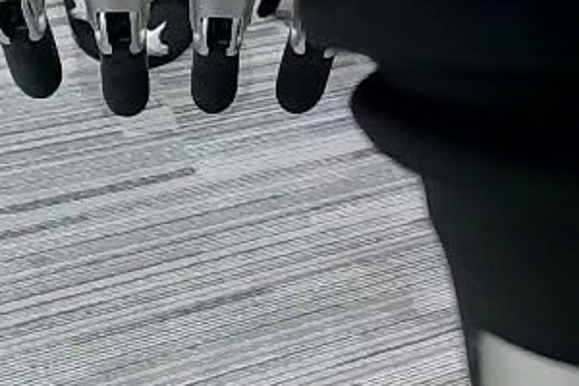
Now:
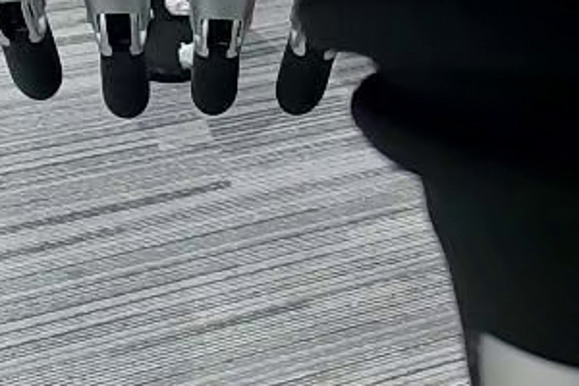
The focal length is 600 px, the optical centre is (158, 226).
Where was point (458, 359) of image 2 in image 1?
[417, 342]
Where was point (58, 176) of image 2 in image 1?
[20, 164]
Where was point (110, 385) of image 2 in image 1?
[74, 373]
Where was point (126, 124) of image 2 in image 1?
[92, 112]
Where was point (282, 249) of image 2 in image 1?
[245, 236]
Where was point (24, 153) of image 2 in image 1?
out of view
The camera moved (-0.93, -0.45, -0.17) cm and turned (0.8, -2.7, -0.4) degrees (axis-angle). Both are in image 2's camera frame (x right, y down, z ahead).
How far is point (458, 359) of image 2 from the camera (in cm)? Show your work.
Match in image 1: (417, 342)
Lens distortion: small
With the camera's turn undone = (417, 342) rotated by (-0.8, 2.7, 0.4) degrees = (451, 355)
Disparity in x = 451 - 458 = -7 px, too small to triangulate
Estimated depth ≈ 61.6 cm
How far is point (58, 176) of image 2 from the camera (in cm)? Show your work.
Match in image 1: (20, 164)
Lens distortion: small
With the camera's turn undone = (20, 164) rotated by (-0.8, 2.7, 0.4) degrees = (50, 172)
Disparity in x = 50 - 58 = -8 px, too small to triangulate
Estimated depth ≈ 68.2 cm
